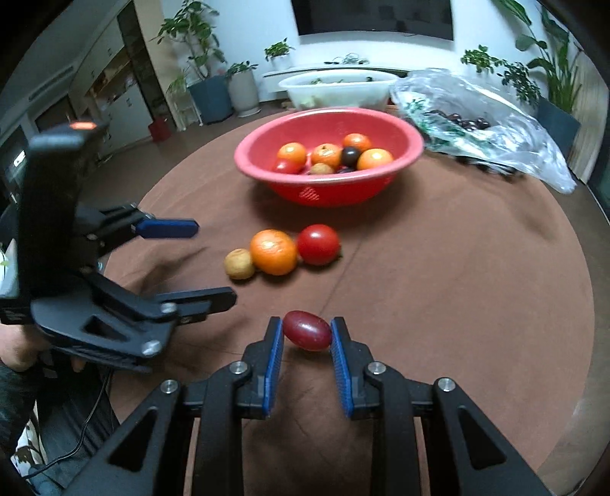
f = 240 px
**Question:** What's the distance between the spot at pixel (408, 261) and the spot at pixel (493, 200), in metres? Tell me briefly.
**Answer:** Best guess: 0.159 meters.

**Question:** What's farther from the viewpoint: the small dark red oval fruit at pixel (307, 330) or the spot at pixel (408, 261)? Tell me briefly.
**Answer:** The spot at pixel (408, 261), it's more distant.

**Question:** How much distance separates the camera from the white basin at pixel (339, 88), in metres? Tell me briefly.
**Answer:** The white basin at pixel (339, 88) sits about 0.284 meters away.

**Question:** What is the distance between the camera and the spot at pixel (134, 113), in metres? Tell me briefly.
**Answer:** Estimated at 2.175 meters.

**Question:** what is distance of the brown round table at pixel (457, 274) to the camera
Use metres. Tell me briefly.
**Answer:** The brown round table at pixel (457, 274) sits about 0.158 meters away.

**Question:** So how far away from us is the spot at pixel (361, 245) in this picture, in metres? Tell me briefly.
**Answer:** 0.190 meters.

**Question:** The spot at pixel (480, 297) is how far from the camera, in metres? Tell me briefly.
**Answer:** It's 0.142 meters away.

